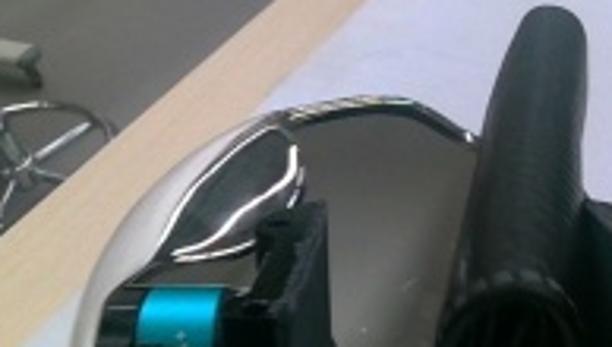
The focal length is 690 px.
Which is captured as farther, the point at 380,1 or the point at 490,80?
the point at 380,1

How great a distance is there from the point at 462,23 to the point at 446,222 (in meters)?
0.235

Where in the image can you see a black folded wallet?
[525, 266]

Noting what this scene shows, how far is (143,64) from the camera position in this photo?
163.9 centimetres

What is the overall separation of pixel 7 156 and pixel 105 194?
35.39 inches

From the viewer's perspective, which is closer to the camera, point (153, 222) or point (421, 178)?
point (153, 222)

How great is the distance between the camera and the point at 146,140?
14.93 inches

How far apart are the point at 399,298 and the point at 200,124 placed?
20.8 cm

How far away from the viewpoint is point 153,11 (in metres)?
1.812

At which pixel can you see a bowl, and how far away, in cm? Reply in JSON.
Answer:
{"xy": [348, 184], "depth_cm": 18.4}

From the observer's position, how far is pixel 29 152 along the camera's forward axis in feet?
3.962

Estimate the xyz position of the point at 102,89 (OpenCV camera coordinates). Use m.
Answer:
(-0.432, -0.175, 1.580)

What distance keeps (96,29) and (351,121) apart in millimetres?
1713

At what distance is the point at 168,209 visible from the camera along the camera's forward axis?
0.459 feet

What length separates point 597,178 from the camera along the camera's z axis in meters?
0.291

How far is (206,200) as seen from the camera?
142 mm

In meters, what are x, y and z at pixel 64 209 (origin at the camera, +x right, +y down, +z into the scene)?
(-0.115, 0.019, 0.349)

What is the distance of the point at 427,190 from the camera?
188 mm

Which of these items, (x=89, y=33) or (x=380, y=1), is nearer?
(x=380, y=1)
